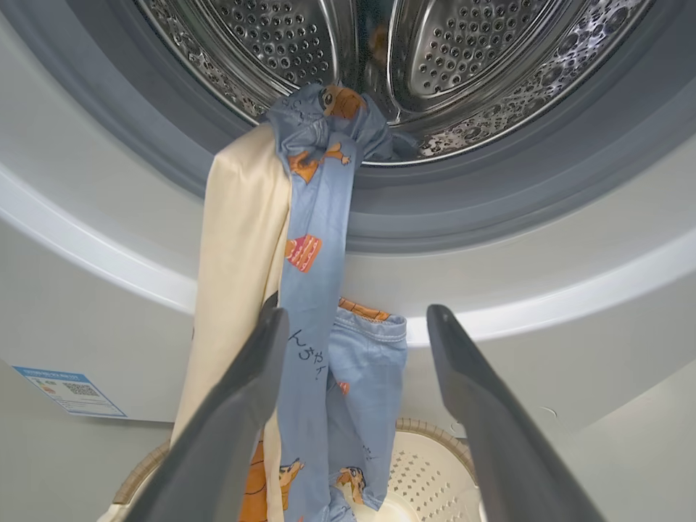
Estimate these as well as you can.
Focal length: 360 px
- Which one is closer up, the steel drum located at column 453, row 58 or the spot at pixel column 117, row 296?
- The spot at pixel column 117, row 296.
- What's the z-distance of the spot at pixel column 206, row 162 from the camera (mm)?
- 178 millimeters.
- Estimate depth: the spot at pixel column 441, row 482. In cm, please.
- 32.8 centimeters.
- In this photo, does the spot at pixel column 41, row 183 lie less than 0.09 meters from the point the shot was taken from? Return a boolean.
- False
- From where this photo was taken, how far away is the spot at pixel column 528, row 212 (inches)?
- 7.5 inches.
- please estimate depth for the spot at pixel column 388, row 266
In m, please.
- 0.221 meters.
